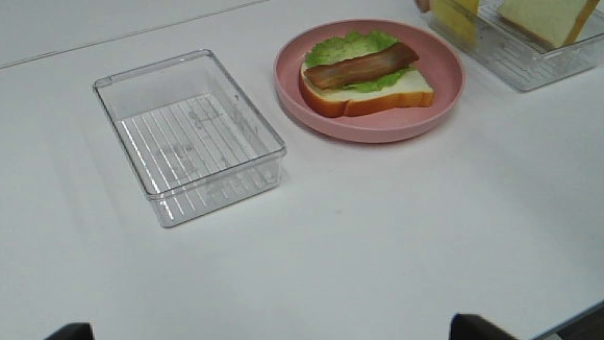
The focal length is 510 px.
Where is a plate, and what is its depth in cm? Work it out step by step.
Pixel: (397, 124)
Endpoints: (275, 80), (463, 80)
Span in the image = 463 − 275 = 188 px
True span ≈ 20.5 cm
Depth = focal length × true span ÷ span in the image = 510 × 20.5 ÷ 188 = 55.6 cm
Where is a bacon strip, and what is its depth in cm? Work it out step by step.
Pixel: (369, 67)
Endpoints: (311, 82), (415, 52)
Span in the image = √((415 − 311)² + (82 − 52)²) = 108 px
True span ≈ 12.7 cm
Depth = focal length × true span ÷ span in the image = 510 × 12.7 ÷ 108 = 60.0 cm
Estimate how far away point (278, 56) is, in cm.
59.4
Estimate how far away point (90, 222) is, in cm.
47.3
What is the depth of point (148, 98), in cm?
57.1
